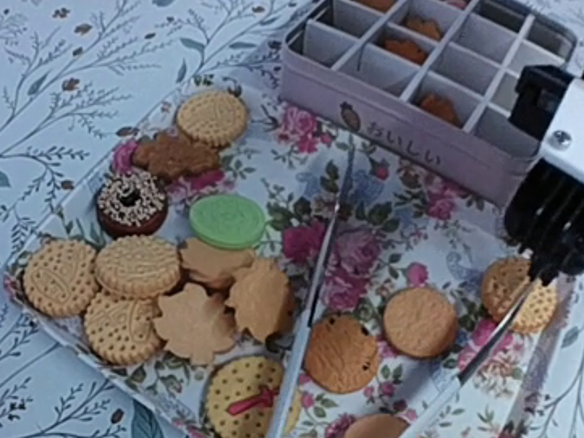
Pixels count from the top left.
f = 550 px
Q1. Looking at this photo, is the spot at <330, 215> or the spot at <414, 408> farther from where the picture was taken?
A1. Looks like the spot at <330, 215>.

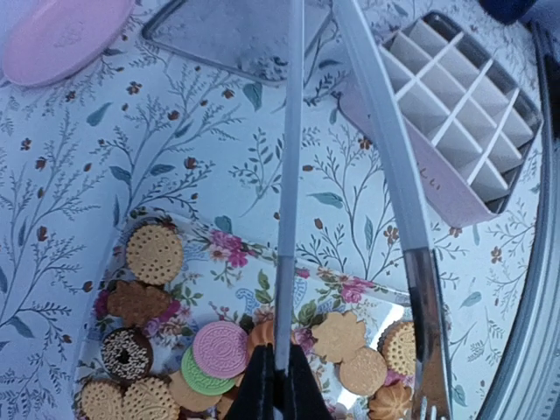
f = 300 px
Q2. Looking at this photo, is the spot at <82, 178> or the spot at <251, 61> farther from where the picture was taken?
A2. Looks like the spot at <251, 61>.

